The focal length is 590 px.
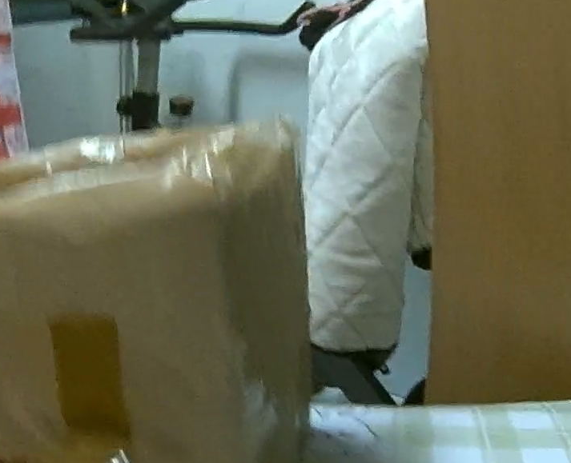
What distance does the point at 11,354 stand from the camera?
0.721ft

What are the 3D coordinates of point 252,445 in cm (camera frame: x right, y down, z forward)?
(-1.3, 8.6, 23.3)

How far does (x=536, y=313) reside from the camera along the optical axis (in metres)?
0.560

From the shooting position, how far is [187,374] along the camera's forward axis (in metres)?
0.213

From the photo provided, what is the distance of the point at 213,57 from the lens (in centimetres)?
153.9

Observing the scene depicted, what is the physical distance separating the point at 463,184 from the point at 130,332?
441 millimetres

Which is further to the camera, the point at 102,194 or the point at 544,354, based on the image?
the point at 544,354

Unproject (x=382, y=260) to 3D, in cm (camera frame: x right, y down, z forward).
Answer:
(13.0, 3.6, 80.3)

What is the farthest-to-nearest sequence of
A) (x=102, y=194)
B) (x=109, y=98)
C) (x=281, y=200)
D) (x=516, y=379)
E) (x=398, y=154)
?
(x=109, y=98), (x=398, y=154), (x=516, y=379), (x=281, y=200), (x=102, y=194)

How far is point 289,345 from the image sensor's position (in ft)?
1.034

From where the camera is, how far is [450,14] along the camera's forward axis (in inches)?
21.21

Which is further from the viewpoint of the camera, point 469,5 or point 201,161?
point 469,5

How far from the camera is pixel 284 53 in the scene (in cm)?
139.0

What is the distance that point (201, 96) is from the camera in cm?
159.4

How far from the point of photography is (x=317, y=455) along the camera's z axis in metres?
0.405

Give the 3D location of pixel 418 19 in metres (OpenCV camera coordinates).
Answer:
(0.170, -0.273, 0.716)

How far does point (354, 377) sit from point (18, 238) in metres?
0.744

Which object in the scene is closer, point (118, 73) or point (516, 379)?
point (516, 379)

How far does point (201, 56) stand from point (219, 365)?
1.459 m

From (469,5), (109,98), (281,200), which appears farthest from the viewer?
(109,98)

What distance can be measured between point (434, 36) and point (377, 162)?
231 mm

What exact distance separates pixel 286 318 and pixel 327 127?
554 millimetres

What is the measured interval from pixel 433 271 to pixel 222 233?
455 mm
